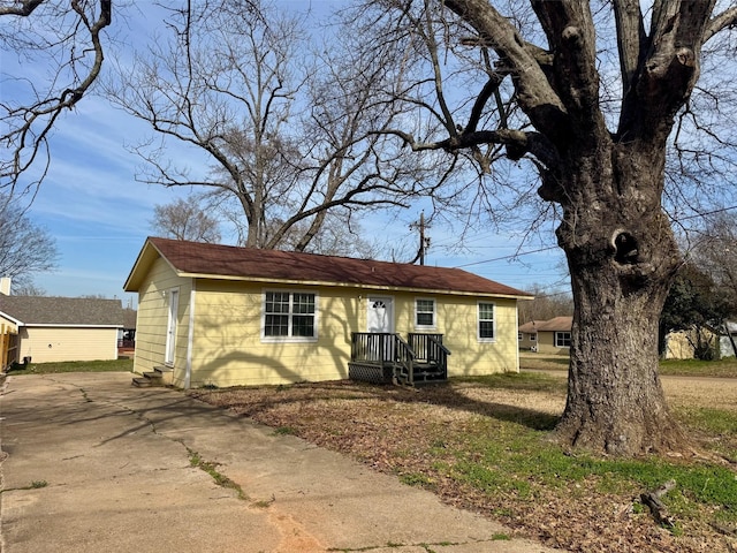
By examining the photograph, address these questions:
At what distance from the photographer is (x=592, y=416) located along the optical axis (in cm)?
583

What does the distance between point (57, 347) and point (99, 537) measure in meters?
28.6

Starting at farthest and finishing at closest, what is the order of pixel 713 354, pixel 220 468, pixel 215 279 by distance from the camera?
1. pixel 713 354
2. pixel 215 279
3. pixel 220 468

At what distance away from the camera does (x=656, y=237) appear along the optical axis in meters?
5.80

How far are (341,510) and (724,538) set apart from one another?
2791 mm

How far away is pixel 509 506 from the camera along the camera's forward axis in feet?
13.6

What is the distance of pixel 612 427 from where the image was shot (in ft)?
18.6

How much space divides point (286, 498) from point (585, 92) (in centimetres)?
526

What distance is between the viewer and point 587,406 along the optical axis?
5.90 metres

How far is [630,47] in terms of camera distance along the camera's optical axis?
6488 millimetres

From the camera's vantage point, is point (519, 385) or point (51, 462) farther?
point (519, 385)

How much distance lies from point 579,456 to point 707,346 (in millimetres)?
26114

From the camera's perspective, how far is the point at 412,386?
12227 millimetres

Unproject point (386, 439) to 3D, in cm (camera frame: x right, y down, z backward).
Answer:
(23, 211, -649)

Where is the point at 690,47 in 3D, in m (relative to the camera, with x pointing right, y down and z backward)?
(3.47, -2.46, -5.41)

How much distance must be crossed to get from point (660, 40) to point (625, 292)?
2.76 meters

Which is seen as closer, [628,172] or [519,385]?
[628,172]

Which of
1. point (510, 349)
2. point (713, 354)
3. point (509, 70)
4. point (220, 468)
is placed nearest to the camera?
point (220, 468)

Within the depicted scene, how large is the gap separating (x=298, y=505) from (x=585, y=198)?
465 centimetres

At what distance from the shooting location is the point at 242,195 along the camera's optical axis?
23672 mm

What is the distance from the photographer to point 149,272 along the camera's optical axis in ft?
50.2

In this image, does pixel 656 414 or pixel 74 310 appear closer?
pixel 656 414

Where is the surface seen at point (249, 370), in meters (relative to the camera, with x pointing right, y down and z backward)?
(-2.90, 2.29, -12.23)
